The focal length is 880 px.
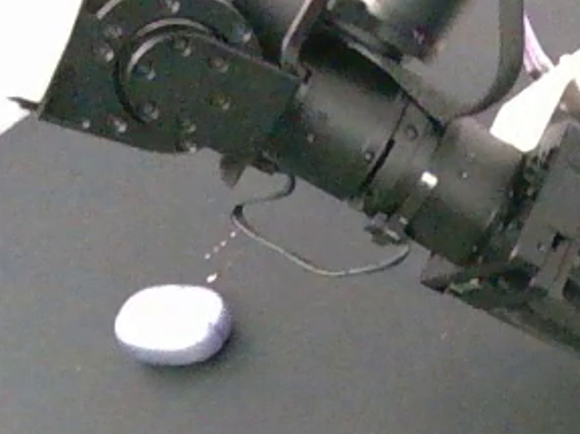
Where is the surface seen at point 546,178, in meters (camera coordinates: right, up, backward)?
(0.098, 0.015, -0.327)

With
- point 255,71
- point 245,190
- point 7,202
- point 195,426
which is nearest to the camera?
point 255,71

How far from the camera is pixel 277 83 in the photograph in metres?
0.29

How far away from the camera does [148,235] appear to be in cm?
58.5

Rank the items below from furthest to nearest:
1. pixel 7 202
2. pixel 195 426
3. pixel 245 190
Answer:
pixel 7 202 > pixel 245 190 > pixel 195 426

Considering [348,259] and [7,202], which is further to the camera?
[7,202]

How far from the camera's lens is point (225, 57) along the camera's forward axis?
28.5 cm

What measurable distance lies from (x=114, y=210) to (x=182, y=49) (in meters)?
0.34

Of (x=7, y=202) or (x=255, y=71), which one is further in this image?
(x=7, y=202)

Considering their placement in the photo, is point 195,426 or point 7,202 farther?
point 7,202

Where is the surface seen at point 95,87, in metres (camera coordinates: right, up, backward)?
(-0.057, 0.039, -0.291)

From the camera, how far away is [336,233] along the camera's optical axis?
532 mm

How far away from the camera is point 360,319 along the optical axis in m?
0.47

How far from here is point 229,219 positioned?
1.878 ft

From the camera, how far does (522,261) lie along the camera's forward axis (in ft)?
1.05

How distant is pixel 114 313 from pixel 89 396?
0.06m

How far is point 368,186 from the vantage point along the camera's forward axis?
1.081ft

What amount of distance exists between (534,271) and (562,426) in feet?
0.33

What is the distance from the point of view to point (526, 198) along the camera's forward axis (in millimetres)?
334

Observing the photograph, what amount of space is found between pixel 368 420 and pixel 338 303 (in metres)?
0.08

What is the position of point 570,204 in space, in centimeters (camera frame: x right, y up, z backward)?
(10.8, 0.5, -32.7)

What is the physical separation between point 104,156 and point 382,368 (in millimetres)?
307

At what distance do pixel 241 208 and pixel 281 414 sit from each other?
0.17 metres
